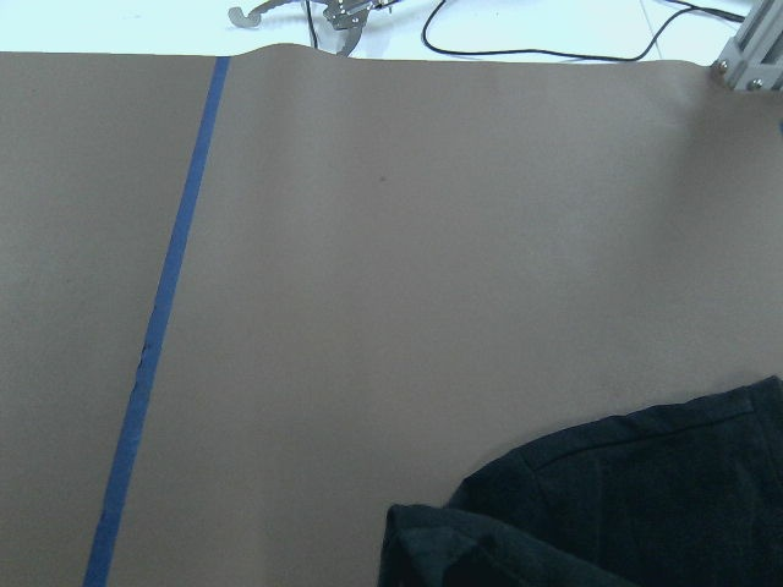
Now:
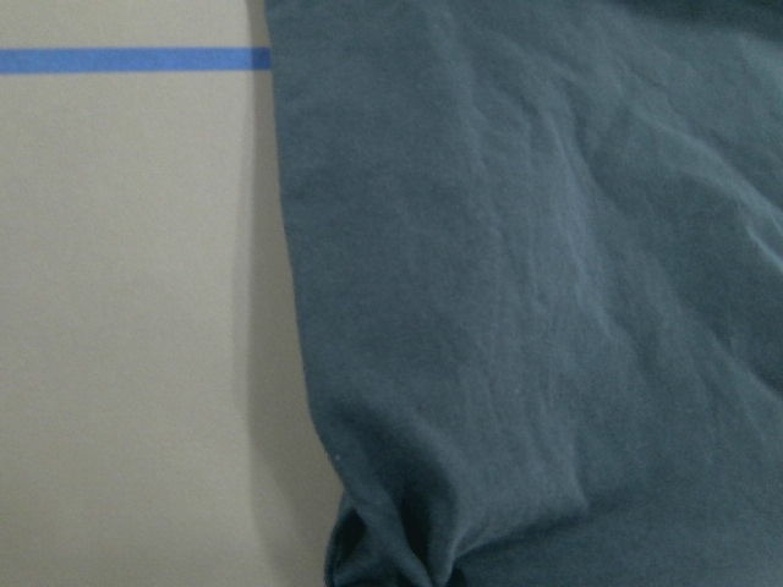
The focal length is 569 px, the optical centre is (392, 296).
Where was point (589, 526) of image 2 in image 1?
out of view
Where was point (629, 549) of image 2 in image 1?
out of view
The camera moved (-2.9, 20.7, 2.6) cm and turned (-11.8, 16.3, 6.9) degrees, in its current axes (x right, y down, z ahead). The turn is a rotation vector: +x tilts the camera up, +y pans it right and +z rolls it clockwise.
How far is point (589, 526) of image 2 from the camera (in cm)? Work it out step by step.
Match in image 1: out of view, so can't triangulate
Depth by eye ~ 17.8 cm
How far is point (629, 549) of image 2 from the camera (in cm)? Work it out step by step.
Match in image 1: out of view, so can't triangulate
Depth by eye ~ 17.6 cm
